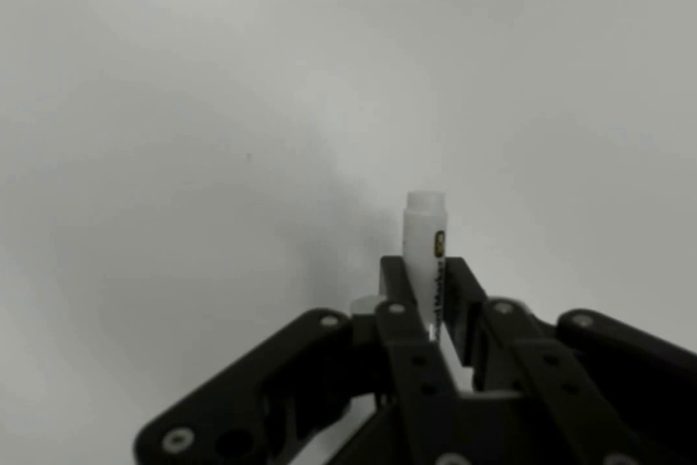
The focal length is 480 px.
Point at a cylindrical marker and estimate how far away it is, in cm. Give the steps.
Position in the image: (425, 213)
Edges: (405, 265), (444, 266)
Size in pixels = sqrt((444 - 405)^2 + (266 - 265)^2) = 39 px
Actual size: about 1.3 cm
Distance = focal length * actual size / size in pixels = 480 * 1.3 / 39 = 16.0 cm
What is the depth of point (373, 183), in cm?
21.0
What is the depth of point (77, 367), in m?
0.201
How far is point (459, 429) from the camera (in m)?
0.077
